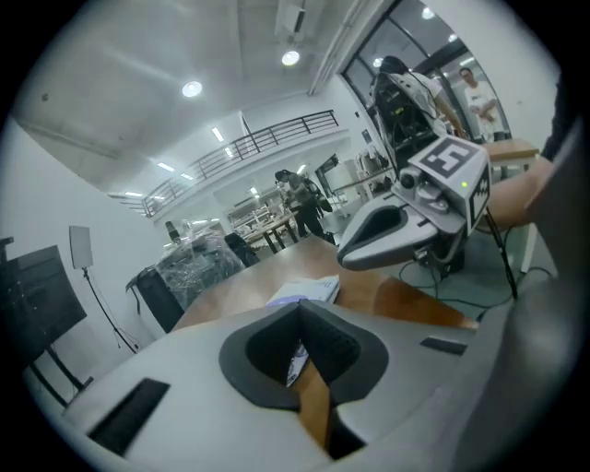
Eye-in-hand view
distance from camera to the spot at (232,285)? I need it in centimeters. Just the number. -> 46.6
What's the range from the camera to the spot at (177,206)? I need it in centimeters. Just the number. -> 350.8
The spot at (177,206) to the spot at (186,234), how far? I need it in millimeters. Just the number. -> 3757
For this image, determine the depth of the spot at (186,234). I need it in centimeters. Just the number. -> 106.9
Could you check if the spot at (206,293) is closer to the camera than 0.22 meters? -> no
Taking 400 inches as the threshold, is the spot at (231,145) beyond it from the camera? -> no
